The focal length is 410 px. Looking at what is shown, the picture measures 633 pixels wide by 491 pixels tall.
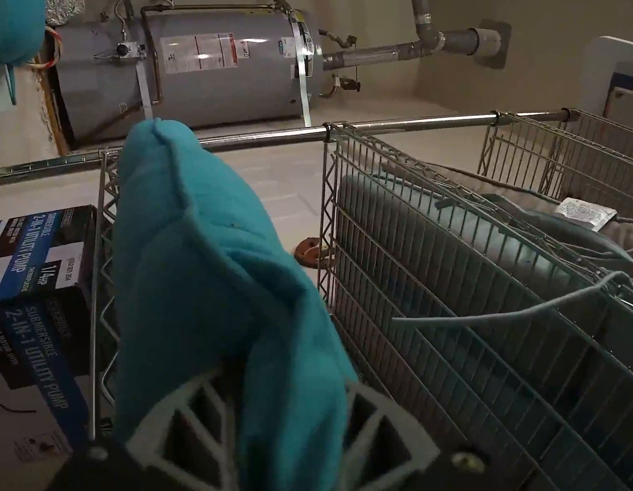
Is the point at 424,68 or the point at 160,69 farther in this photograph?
the point at 424,68

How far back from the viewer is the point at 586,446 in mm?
343

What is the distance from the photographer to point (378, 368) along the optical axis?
0.709 meters

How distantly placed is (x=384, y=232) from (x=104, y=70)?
1805mm

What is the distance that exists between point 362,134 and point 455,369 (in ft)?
1.209

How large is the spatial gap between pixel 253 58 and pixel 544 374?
215.6cm

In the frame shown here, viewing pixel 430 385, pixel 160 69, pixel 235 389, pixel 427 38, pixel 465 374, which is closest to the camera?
pixel 235 389

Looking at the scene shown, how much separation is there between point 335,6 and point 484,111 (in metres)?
1.244

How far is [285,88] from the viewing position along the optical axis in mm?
2307

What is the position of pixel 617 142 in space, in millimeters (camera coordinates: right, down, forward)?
(654, -226, 825)

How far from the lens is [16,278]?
349 millimetres

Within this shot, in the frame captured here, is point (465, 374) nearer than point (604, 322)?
No

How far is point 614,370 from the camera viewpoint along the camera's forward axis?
0.317 meters

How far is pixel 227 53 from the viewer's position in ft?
6.771

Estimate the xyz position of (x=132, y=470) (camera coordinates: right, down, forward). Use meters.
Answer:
(-0.034, 0.042, 0.067)

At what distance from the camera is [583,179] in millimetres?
920

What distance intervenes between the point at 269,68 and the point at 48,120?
1170mm

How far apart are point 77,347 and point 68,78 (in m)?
1.849

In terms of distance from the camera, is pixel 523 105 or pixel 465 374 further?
pixel 523 105

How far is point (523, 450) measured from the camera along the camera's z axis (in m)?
0.420

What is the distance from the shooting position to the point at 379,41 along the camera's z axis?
2979 mm

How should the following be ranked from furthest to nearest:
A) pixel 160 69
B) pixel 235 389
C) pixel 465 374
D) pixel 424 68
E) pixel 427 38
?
pixel 424 68 → pixel 427 38 → pixel 160 69 → pixel 465 374 → pixel 235 389

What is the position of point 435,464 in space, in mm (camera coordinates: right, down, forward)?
(24, 42, 74)
